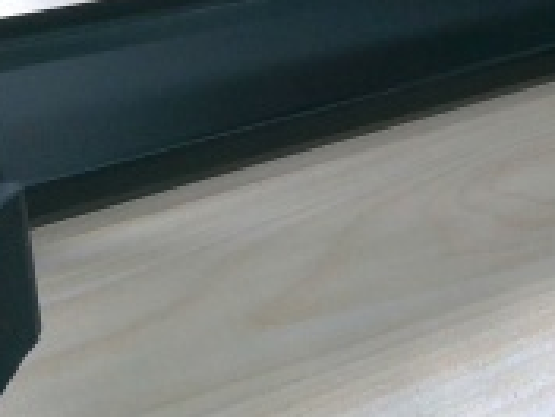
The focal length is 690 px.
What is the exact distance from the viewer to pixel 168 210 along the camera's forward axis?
16.6cm

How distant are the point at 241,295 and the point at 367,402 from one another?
3.5 cm

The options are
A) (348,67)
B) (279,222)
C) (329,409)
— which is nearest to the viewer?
(329,409)

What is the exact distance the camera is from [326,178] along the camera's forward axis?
17.4 cm

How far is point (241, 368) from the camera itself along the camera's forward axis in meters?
0.130

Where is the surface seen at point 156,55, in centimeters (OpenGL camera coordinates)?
(-3.8, 4.8, -21.1)

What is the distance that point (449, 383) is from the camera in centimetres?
12.6

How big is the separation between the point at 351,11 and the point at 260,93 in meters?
0.066

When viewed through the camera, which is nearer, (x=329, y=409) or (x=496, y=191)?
(x=329, y=409)

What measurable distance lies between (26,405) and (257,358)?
0.041 m

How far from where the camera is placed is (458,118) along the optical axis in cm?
19.5

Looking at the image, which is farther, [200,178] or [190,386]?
[200,178]

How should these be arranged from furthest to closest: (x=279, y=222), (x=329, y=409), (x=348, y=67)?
(x=348, y=67) > (x=279, y=222) > (x=329, y=409)

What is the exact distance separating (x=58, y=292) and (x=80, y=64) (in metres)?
0.086

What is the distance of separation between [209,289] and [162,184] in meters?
0.039

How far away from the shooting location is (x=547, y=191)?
0.552 ft

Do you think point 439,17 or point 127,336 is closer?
point 127,336

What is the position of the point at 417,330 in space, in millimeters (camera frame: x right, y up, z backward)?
(28, -24, -136)

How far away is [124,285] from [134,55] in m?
0.091

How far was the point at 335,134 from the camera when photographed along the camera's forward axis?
189 mm

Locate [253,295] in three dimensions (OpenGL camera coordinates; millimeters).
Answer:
(-5, -18, -144)

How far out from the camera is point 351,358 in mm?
131

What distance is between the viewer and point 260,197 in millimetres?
169
